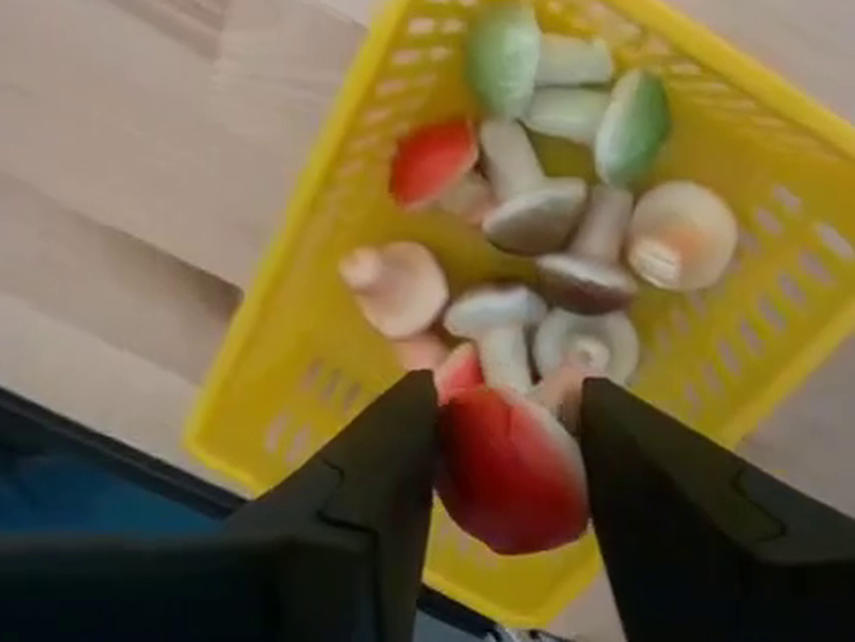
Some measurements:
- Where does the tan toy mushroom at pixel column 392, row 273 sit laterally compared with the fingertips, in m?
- My estimate is 0.027 metres left.
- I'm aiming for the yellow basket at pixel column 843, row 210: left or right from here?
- I'd say right.
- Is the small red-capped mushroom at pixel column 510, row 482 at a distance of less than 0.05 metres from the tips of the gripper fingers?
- Yes.
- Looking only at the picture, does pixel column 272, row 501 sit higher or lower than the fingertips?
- Pixel column 272, row 501 is lower in the picture.
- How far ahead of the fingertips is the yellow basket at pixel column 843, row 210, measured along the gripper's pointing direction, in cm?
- About 4.0 centimetres, forward only.
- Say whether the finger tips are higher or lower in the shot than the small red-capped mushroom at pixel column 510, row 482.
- The finger tips are higher in the shot.
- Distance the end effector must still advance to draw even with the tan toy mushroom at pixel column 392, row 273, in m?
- It's 0.074 metres.
